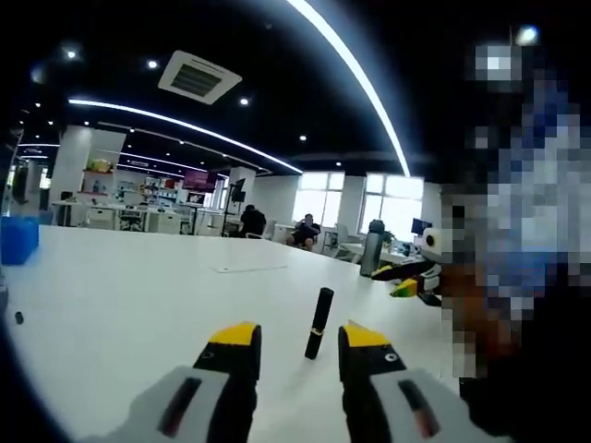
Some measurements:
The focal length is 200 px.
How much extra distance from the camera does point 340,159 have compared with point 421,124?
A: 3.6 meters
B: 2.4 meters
B
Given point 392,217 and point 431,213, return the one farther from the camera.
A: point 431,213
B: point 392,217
B
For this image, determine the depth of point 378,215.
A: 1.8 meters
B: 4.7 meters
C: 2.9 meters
B
